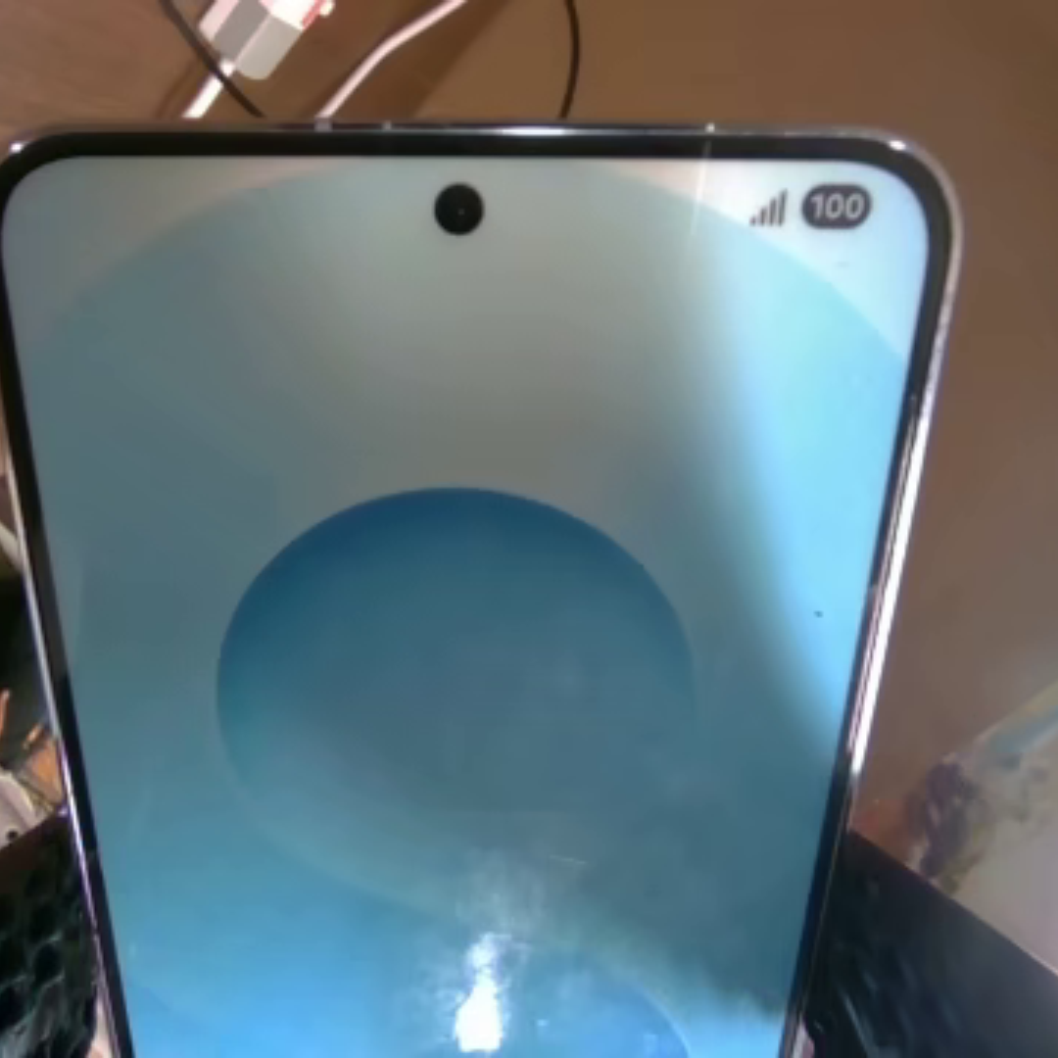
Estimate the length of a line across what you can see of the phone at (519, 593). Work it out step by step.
Actual span: about 7.1 cm
Endpoints: (33, 593), (891, 593)
Span in pixels = 891 - 33 = 858 px
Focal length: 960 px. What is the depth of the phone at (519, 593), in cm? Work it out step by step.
Distance from the camera = focal length * actual span / span in pixels = 960 * 7.1 / 858 = 7.9 cm
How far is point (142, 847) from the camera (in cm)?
8.8
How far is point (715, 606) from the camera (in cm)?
8.0
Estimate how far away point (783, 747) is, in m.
0.08
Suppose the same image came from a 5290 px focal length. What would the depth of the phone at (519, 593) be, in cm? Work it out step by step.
Distance from the camera = focal length * actual span / span in pixels = 5290 * 7.1 / 858 = 43.8 cm
